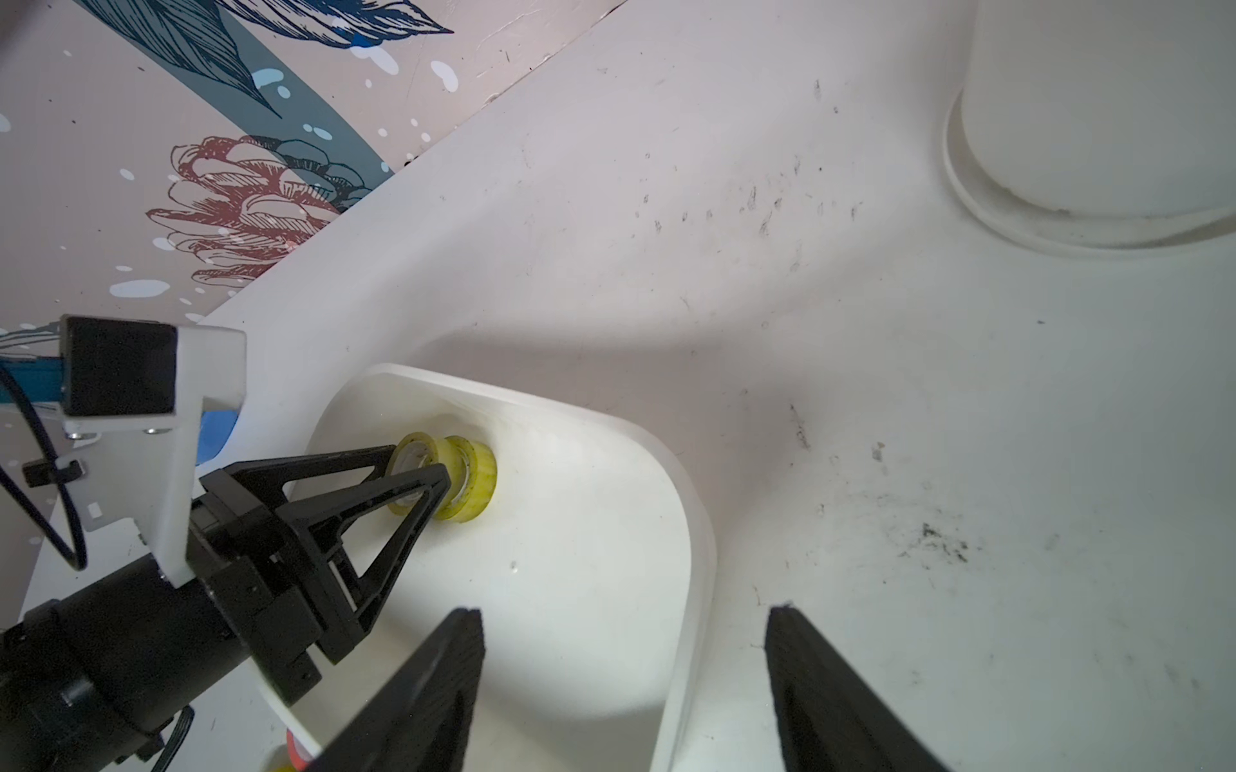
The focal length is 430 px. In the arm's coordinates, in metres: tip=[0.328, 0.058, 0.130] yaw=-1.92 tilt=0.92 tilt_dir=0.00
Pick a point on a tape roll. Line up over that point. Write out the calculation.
Tape roll: pixel (474, 496)
Going straight down, the gripper lands at: (693, 609)
Error right in the image ≈ -0.145 m
Error up in the image ≈ 0.047 m
Image right, in the arm's axes = (cos(yaw), sin(yaw)) = (cos(-1.92), sin(-1.92)) = (-0.342, -0.940)
Image up, in the arm's axes = (-sin(yaw), cos(yaw)) = (0.940, -0.342)
Move = error right × image right + error up × image up = -0.145 × (-0.342, -0.940) + 0.047 × (0.940, -0.342) = (0.094, 0.120) m
Goal = tip + move = (0.328, 0.058) + (0.094, 0.120) = (0.422, 0.178) m
Distance to move = √(0.094² + 0.120²) = 0.152 m
Lined up to begin with (within 0.02 m)? 0.152 ≥ 0.02, so no
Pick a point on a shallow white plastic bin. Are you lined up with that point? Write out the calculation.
Shallow white plastic bin: pixel (581, 564)
Going straight down, the gripper lands at: (693, 609)
Error right in the image ≈ -0.078 m
Error up in the image ≈ 0.013 m
Image right, in the arm's axes = (cos(yaw), sin(yaw)) = (cos(-1.92), sin(-1.92)) = (-0.342, -0.940)
Image up, in the arm's axes = (-sin(yaw), cos(yaw)) = (0.940, -0.342)
Move = error right × image right + error up × image up = -0.078 × (-0.342, -0.940) + 0.013 × (0.940, -0.342) = (0.039, 0.069) m
Goal = tip + move = (0.328, 0.058) + (0.039, 0.069) = (0.367, 0.127) m
Distance to move = √(0.039² + 0.069²) = 0.079 m
Lined up (within 0.02 m)? 0.079 ≥ 0.02, so no
